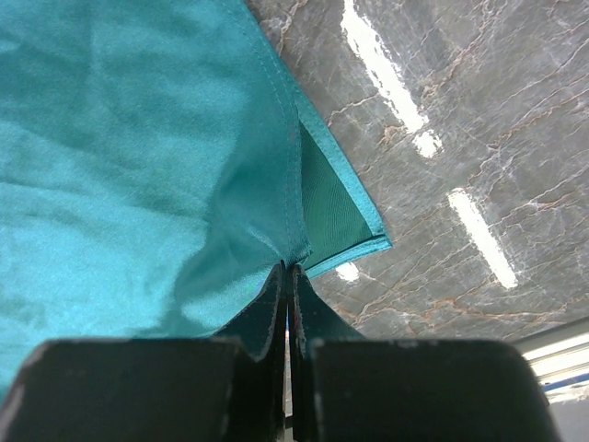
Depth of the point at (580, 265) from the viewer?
I'd estimate 222 mm.
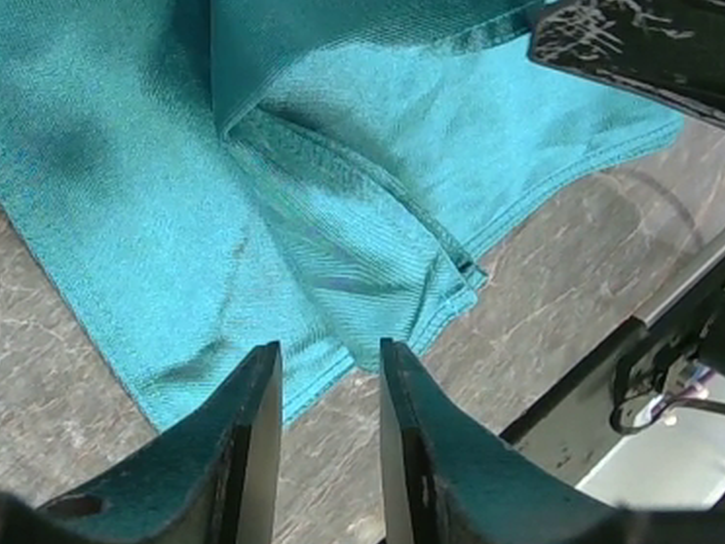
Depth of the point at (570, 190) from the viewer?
I'd estimate 320 mm.
